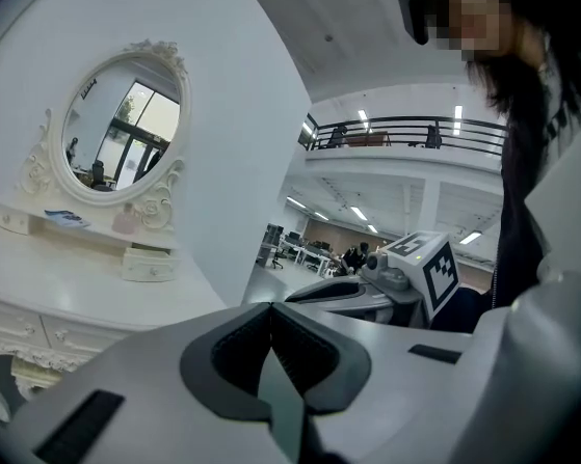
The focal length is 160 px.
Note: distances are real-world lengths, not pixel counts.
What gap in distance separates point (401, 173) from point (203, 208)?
2.753 m

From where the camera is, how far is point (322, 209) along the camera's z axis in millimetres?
5371

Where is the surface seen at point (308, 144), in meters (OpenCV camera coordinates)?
(0.448, -2.059, 3.410)

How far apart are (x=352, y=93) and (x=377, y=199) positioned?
3.435m

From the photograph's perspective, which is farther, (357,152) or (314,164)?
(314,164)

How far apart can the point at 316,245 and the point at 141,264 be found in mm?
5851

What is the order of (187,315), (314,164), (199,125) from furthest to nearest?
(314,164)
(199,125)
(187,315)

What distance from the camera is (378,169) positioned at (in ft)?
7.794

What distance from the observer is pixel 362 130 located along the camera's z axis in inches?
116.73

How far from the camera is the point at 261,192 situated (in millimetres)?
901

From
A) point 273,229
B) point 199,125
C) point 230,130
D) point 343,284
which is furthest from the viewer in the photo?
point 273,229

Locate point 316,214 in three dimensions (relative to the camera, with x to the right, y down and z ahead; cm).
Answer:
(91.9, -61.9, 548.9)

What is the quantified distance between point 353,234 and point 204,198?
578.3 cm

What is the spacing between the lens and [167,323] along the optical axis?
0.269m

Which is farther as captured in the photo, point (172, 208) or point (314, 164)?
point (314, 164)

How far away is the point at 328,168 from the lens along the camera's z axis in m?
2.986

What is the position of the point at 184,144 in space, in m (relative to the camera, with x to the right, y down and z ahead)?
(-0.425, -0.356, 0.499)

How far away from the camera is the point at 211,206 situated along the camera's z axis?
2.268ft

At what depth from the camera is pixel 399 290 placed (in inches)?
5.40

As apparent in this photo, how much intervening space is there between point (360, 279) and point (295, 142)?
105.5 centimetres

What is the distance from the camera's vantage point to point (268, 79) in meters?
0.675

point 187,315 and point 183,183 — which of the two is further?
point 183,183

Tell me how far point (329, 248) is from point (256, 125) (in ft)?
18.311
